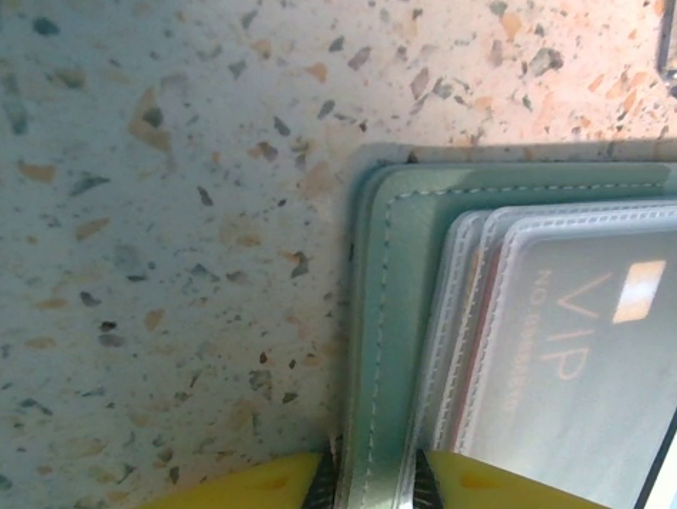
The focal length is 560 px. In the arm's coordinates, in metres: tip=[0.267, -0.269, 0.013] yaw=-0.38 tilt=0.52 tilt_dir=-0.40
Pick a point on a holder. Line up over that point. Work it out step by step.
Holder: pixel (393, 290)
Spot straight below the gripper: (373, 478)
Gap right in the picture ≈ 0.003 m
Gap up in the picture ≈ 0.035 m
Picture right, in the arm's axes = (cos(yaw), sin(yaw)) = (cos(-0.38), sin(-0.38)) = (0.929, -0.371)
Picture up, in the arm's axes = (-sin(yaw), cos(yaw)) = (0.371, 0.929)
Move = gap right × picture right + gap up × picture up = 0.003 × (0.929, -0.371) + 0.035 × (0.371, 0.929) = (0.016, 0.031) m
Goal = tip + move = (0.267, -0.269) + (0.016, 0.031) = (0.283, -0.238) m
Distance to move = √(0.016² + 0.031²) = 0.035 m
Lined up to begin with (within 0.02 m)? 0.035 ≥ 0.02, so no
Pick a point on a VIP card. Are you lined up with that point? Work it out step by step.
VIP card: pixel (609, 362)
Spot straight below the gripper: (373, 478)
Gap right in the picture ≈ 0.049 m
Gap up in the picture ≈ 0.009 m
Picture right, in the arm's axes = (cos(yaw), sin(yaw)) = (cos(-0.38), sin(-0.38)) = (0.929, -0.371)
Picture up, in the arm's axes = (-sin(yaw), cos(yaw)) = (0.371, 0.929)
Move = gap right × picture right + gap up × picture up = 0.049 × (0.929, -0.371) + 0.009 × (0.371, 0.929) = (0.049, -0.010) m
Goal = tip + move = (0.267, -0.269) + (0.049, -0.010) = (0.316, -0.279) m
Distance to move = √(0.049² + (-0.010)²) = 0.050 m
Lined up (within 0.02 m)? 0.050 ≥ 0.02, so no
